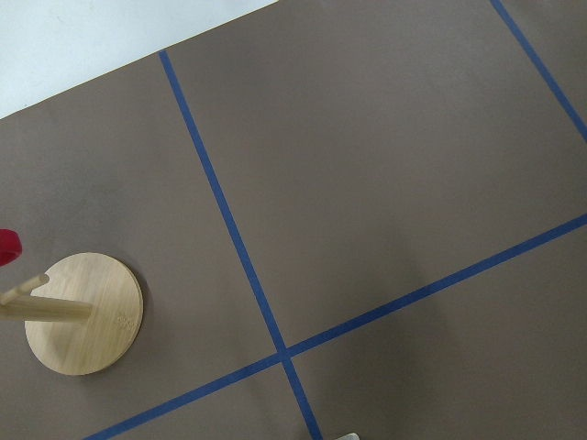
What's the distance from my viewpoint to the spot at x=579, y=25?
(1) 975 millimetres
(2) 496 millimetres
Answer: 2
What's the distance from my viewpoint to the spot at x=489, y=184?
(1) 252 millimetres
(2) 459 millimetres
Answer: 2
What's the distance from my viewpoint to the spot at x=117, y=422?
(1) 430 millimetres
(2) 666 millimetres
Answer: 1
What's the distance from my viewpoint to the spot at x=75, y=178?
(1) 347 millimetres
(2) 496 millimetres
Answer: 2
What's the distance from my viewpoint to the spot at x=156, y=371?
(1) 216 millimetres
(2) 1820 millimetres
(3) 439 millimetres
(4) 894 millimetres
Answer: 3
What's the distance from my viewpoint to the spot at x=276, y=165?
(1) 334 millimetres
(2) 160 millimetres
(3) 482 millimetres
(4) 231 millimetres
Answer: 3
